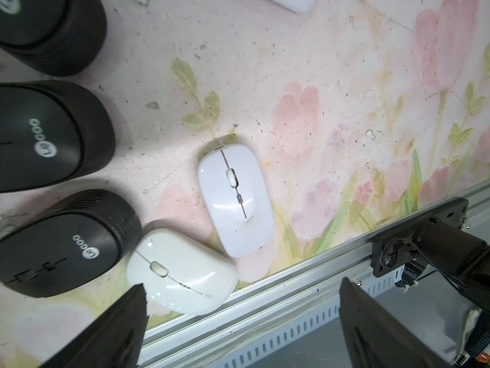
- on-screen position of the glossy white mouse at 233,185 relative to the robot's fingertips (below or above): above
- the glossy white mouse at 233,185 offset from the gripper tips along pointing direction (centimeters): 9.5
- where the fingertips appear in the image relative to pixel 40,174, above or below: below
